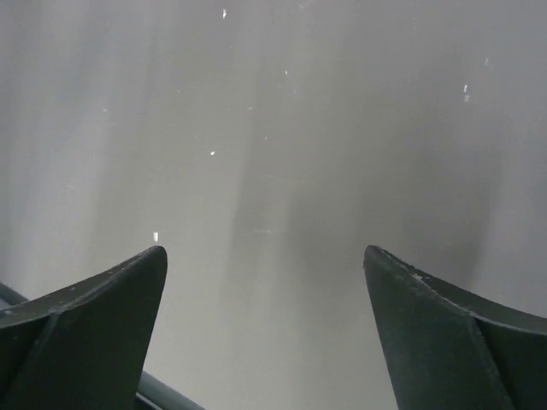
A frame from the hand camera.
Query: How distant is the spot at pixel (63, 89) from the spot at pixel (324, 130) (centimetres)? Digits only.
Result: 31.4
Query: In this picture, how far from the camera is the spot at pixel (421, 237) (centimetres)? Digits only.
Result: 18.0
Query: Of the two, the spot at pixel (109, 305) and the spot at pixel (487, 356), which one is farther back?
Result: spot at pixel (109, 305)
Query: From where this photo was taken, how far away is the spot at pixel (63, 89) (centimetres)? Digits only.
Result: 36.3
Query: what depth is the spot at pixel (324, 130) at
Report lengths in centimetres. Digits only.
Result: 21.0
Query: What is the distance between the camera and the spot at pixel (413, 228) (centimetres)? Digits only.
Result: 18.2
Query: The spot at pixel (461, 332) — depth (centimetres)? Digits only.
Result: 7.7
